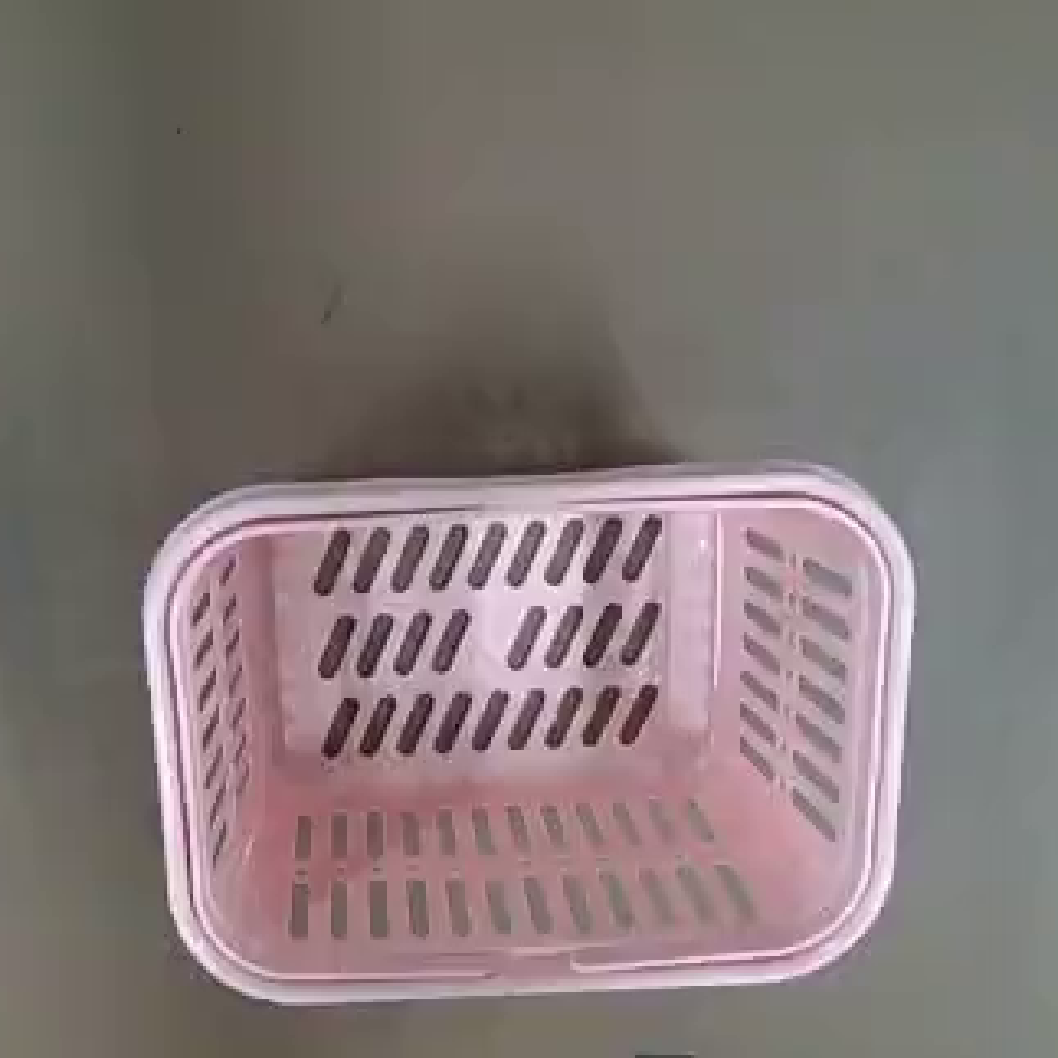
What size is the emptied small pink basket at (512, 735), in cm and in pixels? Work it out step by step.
Actual size ≈ 27.2 cm
Opposite edges: (158, 751), (900, 717)
Apparent size = √((900 - 158)² + (751 - 717)²) = 743 px
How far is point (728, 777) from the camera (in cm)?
59.8
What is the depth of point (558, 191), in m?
0.555
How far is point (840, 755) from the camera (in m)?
0.493
